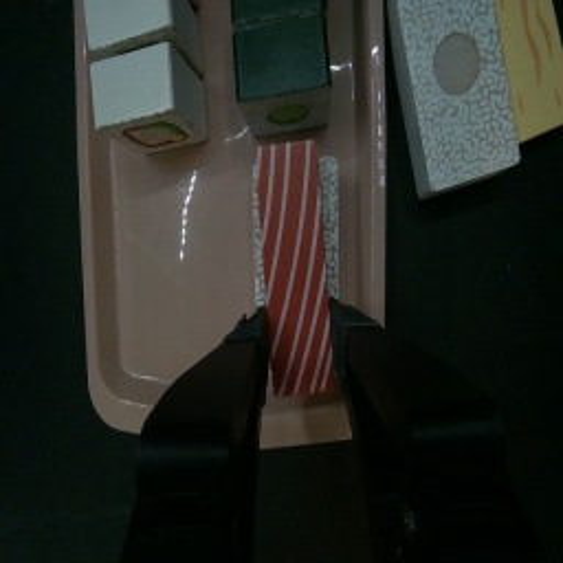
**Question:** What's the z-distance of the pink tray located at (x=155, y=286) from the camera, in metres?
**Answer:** 0.186

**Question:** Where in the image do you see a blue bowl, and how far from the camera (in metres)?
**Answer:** no blue bowl in this image

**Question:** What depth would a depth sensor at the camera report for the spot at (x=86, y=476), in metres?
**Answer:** 0.198

